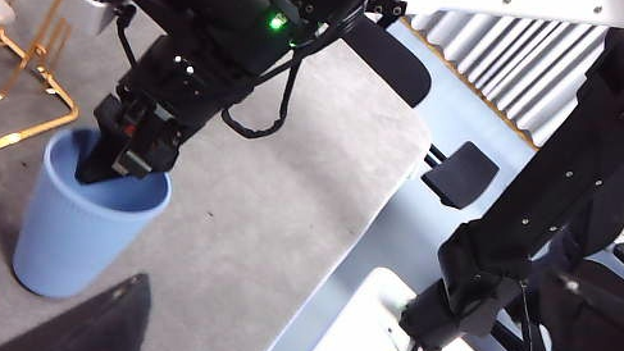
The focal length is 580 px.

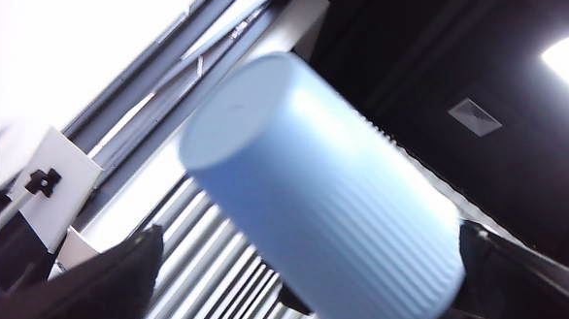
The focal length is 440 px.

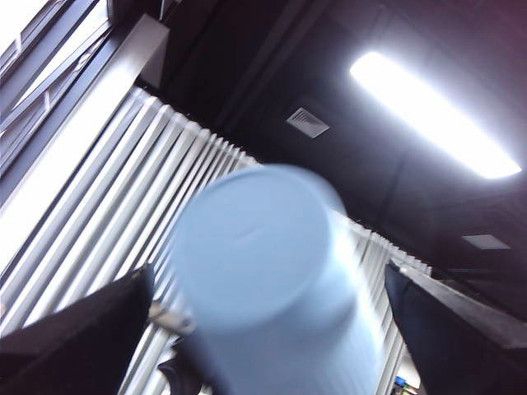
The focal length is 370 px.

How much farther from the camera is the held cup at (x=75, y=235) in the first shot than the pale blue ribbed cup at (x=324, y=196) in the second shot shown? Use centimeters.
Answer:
17
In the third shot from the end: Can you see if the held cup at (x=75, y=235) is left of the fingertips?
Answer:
yep
